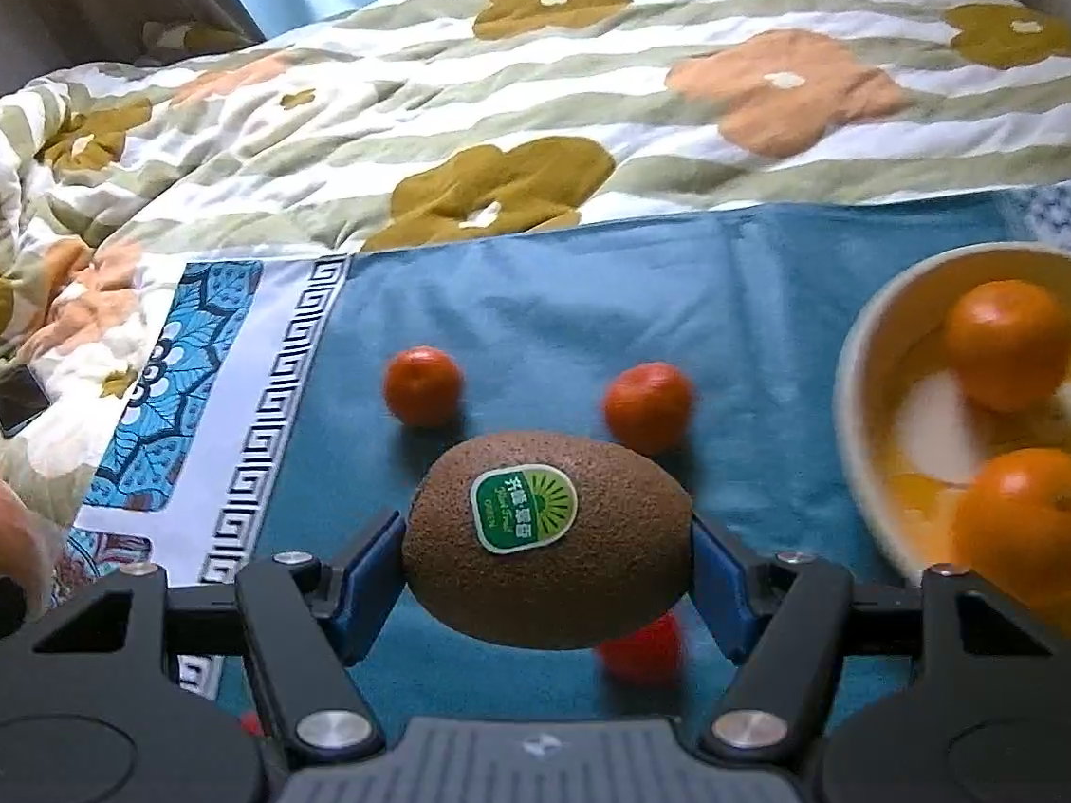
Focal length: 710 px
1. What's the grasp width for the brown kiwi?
about 5.3 cm
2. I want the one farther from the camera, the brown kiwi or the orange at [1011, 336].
the orange
